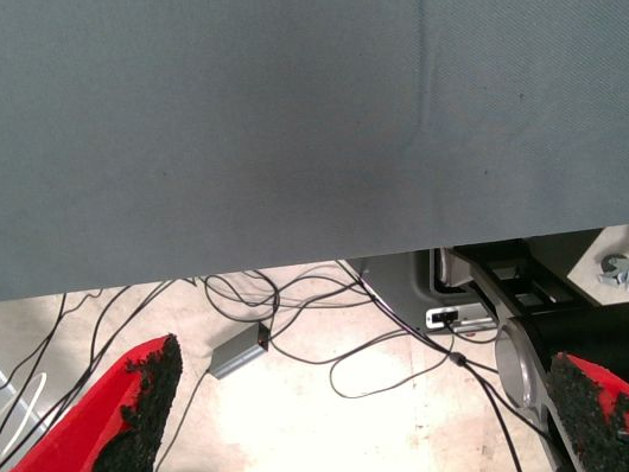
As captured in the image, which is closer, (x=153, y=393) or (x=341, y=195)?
(x=153, y=393)

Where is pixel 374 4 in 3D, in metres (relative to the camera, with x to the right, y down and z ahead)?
(0.024, -0.094, 0.189)

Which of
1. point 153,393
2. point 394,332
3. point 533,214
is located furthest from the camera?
point 394,332

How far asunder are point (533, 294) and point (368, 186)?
64.4cm

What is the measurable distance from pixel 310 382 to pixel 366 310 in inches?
14.92

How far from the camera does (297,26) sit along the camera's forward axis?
0.193m

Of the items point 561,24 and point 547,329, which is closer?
point 561,24

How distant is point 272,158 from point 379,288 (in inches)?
31.24

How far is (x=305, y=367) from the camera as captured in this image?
1573 millimetres

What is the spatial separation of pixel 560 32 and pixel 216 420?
5.841 ft

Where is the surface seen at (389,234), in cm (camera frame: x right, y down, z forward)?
(4.1, -0.1, 25.1)

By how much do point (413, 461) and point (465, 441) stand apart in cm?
23.9

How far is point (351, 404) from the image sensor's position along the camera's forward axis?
1.691m

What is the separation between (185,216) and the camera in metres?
0.240

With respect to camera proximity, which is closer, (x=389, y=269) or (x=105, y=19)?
(x=105, y=19)

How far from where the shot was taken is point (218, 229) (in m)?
0.246

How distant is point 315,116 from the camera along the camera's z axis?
0.702 feet

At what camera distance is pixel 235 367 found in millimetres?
1451

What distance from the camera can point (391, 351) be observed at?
154.0 cm

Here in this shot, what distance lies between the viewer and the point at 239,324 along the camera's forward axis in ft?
4.802

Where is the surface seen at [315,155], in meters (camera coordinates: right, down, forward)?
(0.000, -0.038, 0.224)

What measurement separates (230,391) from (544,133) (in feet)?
5.227

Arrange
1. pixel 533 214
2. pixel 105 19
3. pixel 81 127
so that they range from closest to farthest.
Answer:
pixel 105 19, pixel 81 127, pixel 533 214
